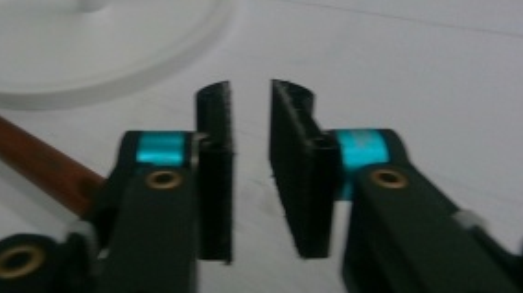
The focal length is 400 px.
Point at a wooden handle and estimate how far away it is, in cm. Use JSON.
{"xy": [61, 177], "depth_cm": 16.7}
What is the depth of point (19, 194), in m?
0.183
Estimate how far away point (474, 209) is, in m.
0.151
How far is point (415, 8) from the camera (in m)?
0.268
